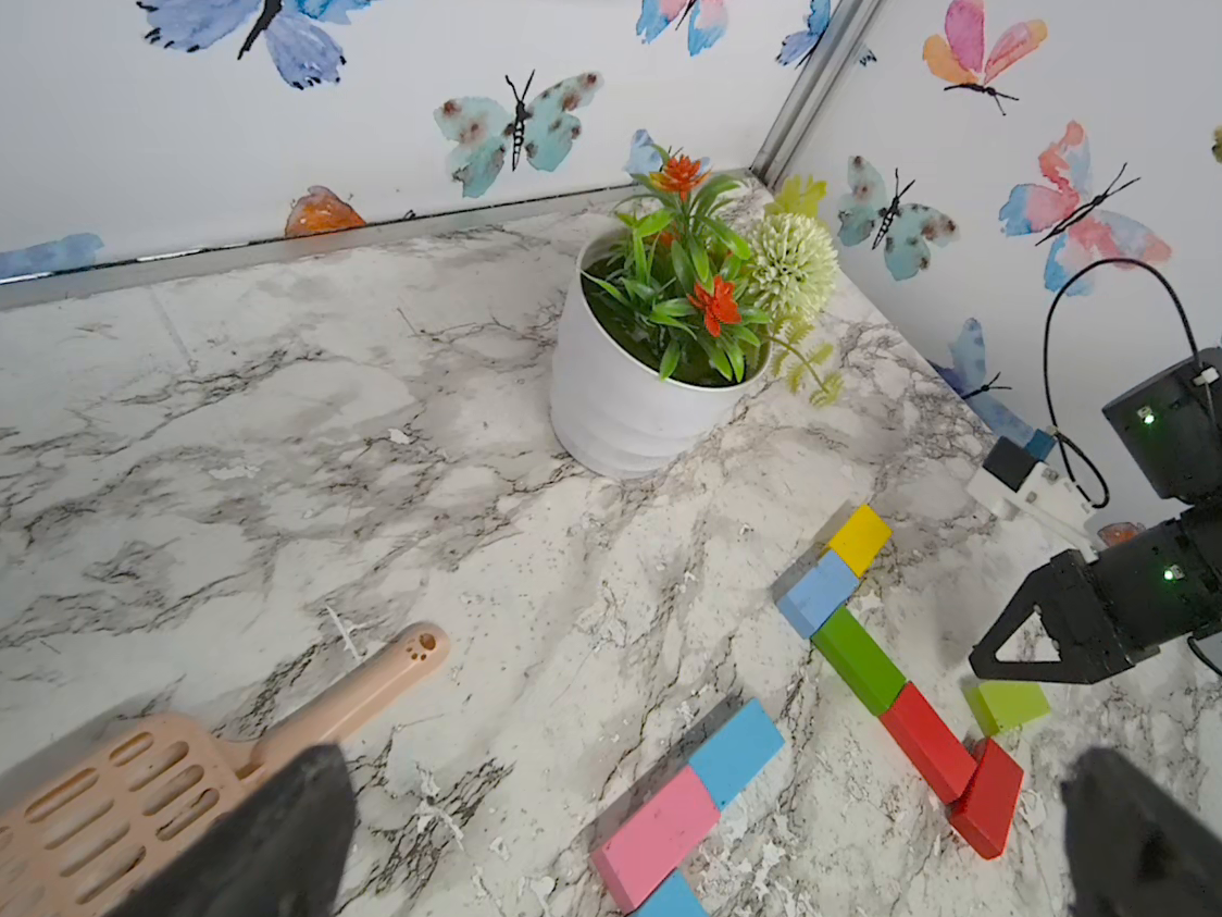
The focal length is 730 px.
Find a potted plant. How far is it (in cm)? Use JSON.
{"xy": [689, 300], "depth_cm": 38.8}
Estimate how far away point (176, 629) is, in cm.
32.6
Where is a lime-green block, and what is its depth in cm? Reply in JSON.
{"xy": [842, 640], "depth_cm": 47.2}
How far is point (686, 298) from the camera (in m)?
0.39
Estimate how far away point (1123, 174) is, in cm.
68.1
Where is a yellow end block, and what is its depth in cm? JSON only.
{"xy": [857, 541], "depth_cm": 53.4}
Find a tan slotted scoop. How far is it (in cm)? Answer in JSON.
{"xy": [96, 830], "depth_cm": 25.8}
